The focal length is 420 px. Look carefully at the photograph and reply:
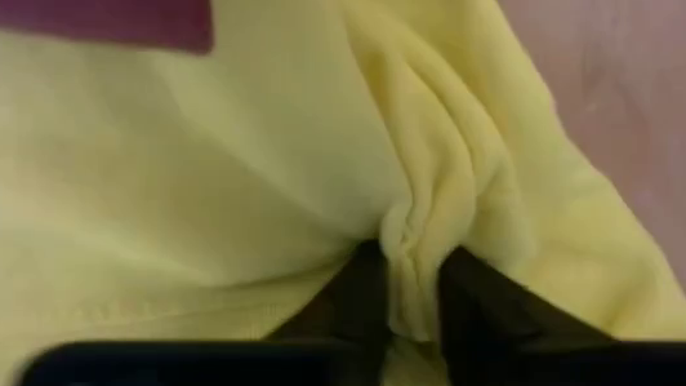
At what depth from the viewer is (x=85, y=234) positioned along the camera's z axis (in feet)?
0.328

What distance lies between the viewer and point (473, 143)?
0.096 metres

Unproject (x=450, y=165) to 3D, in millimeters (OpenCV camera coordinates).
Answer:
(25, -6, 95)

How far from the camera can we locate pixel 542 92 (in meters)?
0.099

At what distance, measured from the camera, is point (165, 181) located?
99mm

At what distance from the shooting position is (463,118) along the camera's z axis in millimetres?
98

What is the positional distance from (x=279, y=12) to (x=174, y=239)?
2.27 inches

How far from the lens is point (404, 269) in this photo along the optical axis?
93 millimetres

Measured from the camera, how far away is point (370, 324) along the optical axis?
2.65 inches

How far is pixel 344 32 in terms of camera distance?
95 mm

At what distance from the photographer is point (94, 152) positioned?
0.318ft

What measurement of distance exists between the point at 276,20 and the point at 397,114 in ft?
0.111

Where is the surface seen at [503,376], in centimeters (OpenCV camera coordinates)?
(2.3, 2.7, 6.0)

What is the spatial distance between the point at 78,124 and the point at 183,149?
0.075 ft

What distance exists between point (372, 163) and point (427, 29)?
0.037m

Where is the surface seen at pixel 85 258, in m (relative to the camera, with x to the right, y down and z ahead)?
(-0.061, 0.016, 0.103)

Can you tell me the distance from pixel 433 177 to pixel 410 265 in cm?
2.1

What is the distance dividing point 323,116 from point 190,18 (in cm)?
3.6
